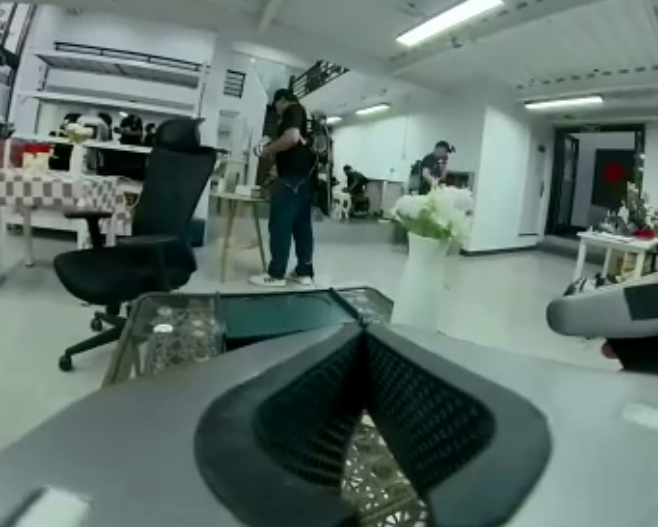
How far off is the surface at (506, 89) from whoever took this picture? ~352.7cm
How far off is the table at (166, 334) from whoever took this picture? ~54.3cm
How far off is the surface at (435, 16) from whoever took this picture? ~174.7cm
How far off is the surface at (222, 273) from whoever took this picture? ~245.5cm
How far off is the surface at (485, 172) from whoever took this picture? ~378.6cm
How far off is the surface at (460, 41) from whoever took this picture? ~214.4cm
